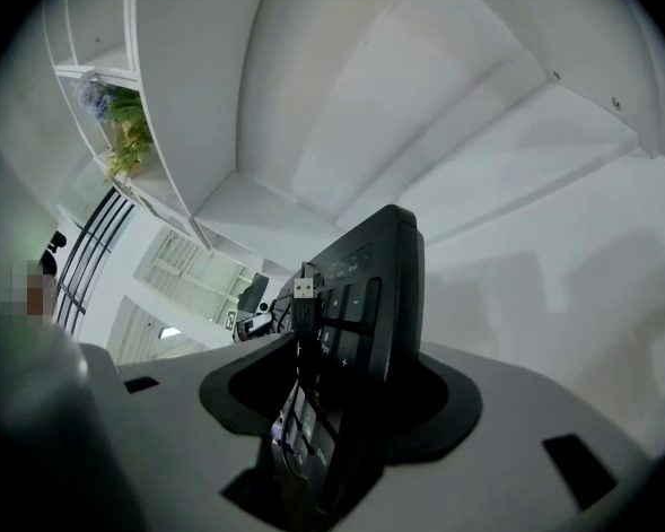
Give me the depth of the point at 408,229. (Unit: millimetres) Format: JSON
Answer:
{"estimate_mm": 78}
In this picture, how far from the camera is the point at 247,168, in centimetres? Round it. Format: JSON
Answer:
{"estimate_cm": 39}
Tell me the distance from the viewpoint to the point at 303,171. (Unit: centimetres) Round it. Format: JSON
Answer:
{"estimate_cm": 36}
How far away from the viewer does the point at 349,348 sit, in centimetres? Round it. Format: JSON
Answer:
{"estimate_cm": 9}
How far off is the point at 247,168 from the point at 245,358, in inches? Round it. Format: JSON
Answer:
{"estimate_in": 19}
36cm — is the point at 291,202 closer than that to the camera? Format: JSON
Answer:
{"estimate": false}
